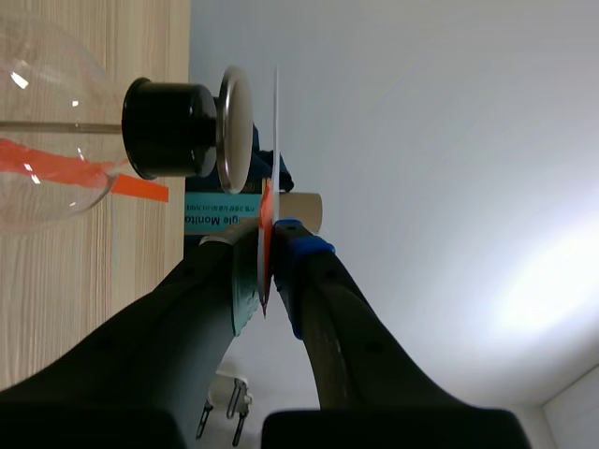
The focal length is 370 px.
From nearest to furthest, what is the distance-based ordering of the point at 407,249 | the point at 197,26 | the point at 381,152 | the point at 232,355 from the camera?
the point at 197,26 < the point at 381,152 < the point at 407,249 < the point at 232,355

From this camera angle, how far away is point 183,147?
0.131 m

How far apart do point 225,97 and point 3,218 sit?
0.617ft

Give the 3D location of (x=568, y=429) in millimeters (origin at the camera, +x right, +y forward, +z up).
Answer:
(1549, 2122, -1221)

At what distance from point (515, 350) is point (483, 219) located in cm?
101.7

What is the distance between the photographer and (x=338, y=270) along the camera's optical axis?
96 mm

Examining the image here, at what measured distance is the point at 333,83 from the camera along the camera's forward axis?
101.6cm

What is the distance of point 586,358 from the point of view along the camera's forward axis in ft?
6.313

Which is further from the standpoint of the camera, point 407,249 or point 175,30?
point 407,249

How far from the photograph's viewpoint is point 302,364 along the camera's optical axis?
210.0 centimetres

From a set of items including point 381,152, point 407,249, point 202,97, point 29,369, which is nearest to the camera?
point 202,97

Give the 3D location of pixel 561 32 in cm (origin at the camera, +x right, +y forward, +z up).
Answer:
(65.3, 92.0, 48.6)

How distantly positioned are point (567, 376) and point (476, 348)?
65.5 centimetres

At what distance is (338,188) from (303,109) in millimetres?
303

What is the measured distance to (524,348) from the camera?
1.885 metres

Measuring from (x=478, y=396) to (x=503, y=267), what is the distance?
1.291 m

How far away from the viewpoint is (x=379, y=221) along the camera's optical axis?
1.337 meters

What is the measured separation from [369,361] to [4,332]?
265 mm

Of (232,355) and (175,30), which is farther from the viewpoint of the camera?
(232,355)

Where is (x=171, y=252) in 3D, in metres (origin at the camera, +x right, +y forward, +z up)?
(-0.181, 0.497, -0.040)

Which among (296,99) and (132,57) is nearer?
(132,57)

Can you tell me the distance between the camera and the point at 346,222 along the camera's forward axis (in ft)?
4.419

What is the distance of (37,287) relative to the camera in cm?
25.5
